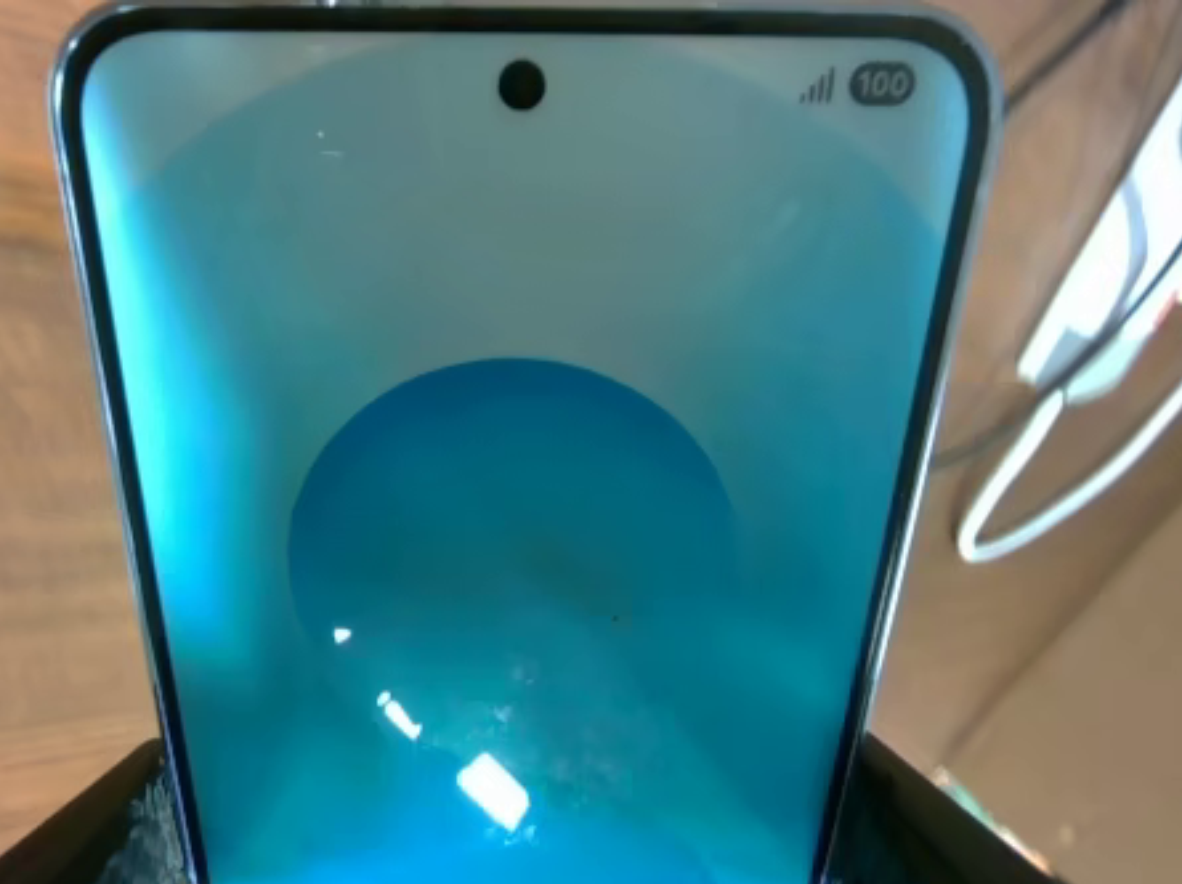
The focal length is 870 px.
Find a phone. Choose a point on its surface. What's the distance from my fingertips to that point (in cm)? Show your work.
Where the fingertips would meet: at (498, 784), depth ≈ 9.5 cm
Phone: at (519, 256), depth ≈ 7.0 cm
Forward = object depth - fingertip depth = 7.0 - 9.5 = -2.5 cm
Right of the fingertips ≈ 0.2 cm
Down from the fingertips ≈ -5.2 cm
Total distance = √(forward² + right² + down²) = √((-2.5)² + 0.2² + (-5.2)²) = 5.8 cm
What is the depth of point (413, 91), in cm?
6.6
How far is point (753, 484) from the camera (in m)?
0.08
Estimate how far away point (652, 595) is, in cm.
8.0
